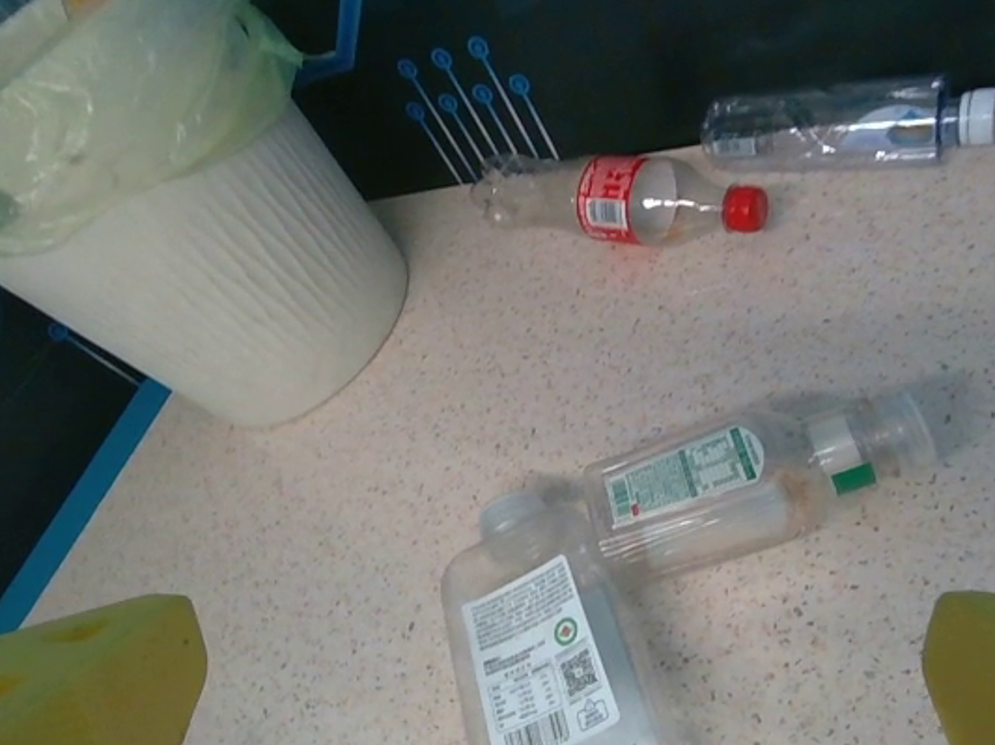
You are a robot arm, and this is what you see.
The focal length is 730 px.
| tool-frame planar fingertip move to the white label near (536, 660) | Left: 0.3 inches, down: 7.8 inches |
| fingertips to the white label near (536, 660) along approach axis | 6.7 inches |
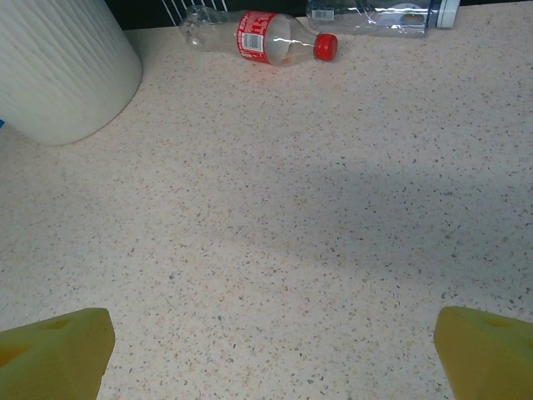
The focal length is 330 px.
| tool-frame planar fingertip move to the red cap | Right: 2.7 inches, up: 2.8 inches |
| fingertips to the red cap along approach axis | 14.2 inches |
